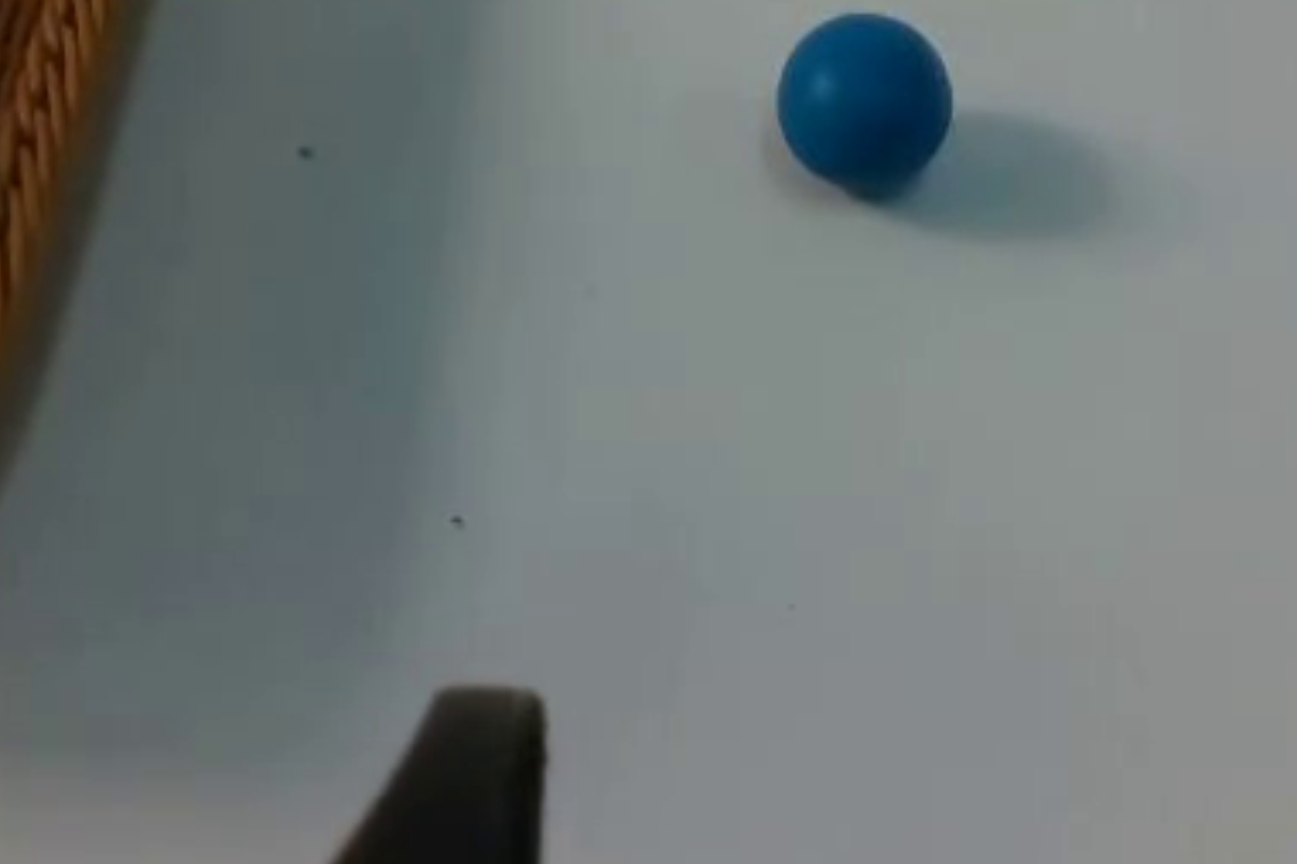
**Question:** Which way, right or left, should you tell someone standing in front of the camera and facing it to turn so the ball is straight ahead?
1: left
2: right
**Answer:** 1

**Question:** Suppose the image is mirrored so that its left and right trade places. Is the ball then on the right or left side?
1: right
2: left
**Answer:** 2

